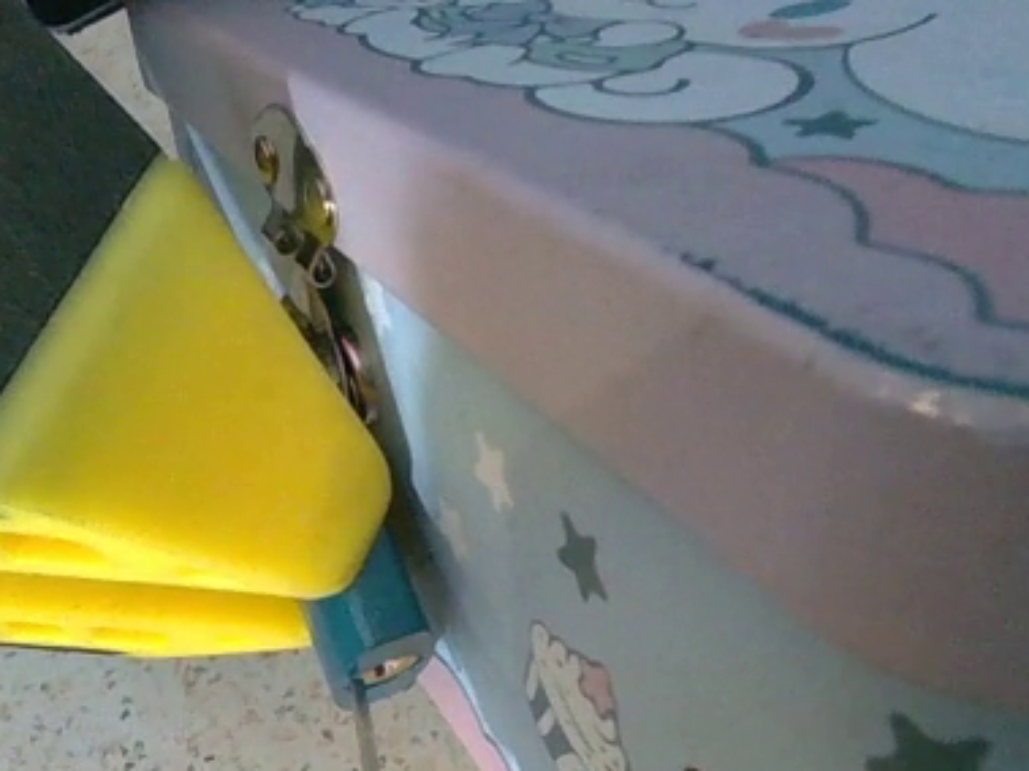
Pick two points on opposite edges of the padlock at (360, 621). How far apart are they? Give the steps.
Real span ≈ 1.2 cm
Endpoints: (312, 642), (420, 597)
Apparent span = sqrt((420 - 312)^2 + (642 - 597)^2) = 117 px
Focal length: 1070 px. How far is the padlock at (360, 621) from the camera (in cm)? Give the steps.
Depth = focal length * real span / apparent span = 1070 * 1.2 / 117 = 11.0 cm
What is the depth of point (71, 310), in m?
0.088
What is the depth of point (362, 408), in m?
0.111
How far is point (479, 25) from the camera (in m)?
0.106
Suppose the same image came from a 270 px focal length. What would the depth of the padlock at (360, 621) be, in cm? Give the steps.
Depth = focal length * real span / apparent span = 270 * 1.2 / 117 = 2.8 cm
